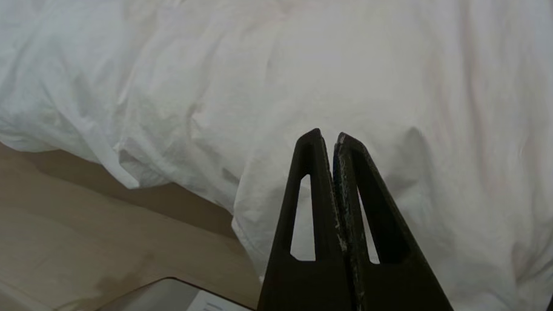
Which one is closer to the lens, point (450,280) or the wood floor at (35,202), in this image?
point (450,280)

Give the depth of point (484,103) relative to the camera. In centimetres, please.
32.9

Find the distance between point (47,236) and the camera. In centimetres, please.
117.6

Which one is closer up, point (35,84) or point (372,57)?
point (372,57)

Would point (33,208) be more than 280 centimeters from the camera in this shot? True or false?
false

